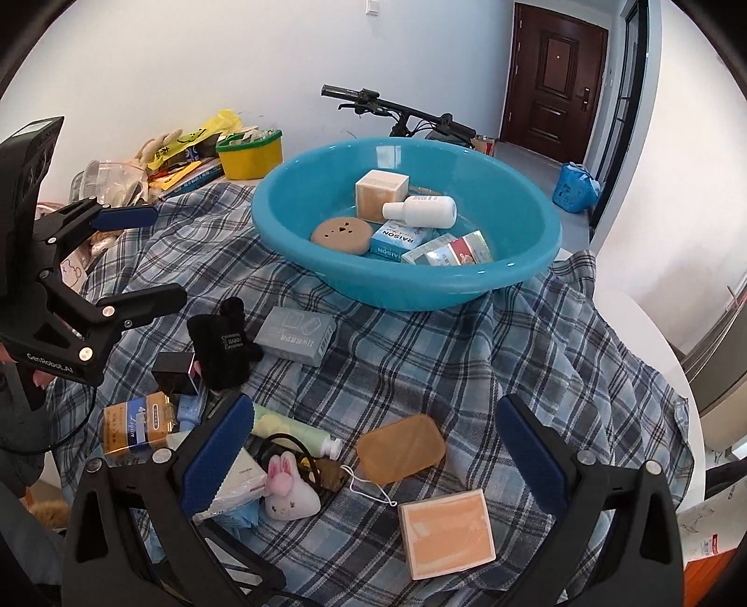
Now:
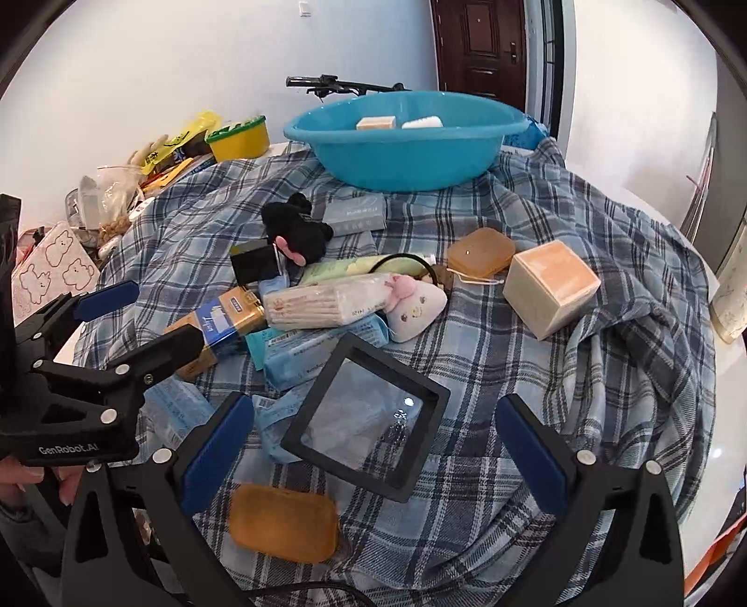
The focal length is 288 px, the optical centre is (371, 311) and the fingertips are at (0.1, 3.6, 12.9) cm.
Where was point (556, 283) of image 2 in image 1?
[429, 556]
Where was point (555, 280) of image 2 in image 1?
[431, 551]
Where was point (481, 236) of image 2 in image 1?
[407, 428]
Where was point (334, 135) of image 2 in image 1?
[287, 244]
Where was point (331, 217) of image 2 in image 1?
[265, 335]
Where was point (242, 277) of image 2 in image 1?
[166, 388]
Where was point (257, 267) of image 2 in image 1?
[179, 380]
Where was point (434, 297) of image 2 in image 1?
[304, 505]
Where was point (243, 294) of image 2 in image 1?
[163, 406]
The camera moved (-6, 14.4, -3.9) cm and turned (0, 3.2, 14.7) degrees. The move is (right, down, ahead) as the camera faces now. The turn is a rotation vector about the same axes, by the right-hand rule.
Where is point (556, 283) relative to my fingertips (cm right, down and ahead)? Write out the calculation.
Same point in image 1: (429, 556)
Lens distortion: too large to triangulate
Estimated depth ≈ 15.8 cm
Right of the camera ≈ 12.0 cm
Down from the camera ≈ -1.8 cm
From the fingertips = (right, down, depth) − fingertips = (12.0, -1.8, 15.8) − (0.1, 3.6, 12.9) = (11.9, -5.4, 2.9) cm
Between the fingers? no
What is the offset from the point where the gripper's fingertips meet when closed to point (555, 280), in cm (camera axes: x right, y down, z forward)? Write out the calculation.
Same point in image 1: (431, 551)
Lens distortion: too large to triangulate
Estimated depth ≈ 15.9 cm
Right of the camera ≈ 12.0 cm
Down from the camera ≈ -2.1 cm
From the fingertips = (right, down, depth) − fingertips = (12.0, -2.1, 15.9) − (0.1, 3.6, 12.9) = (11.9, -5.7, 3.0) cm
Between the fingers? no
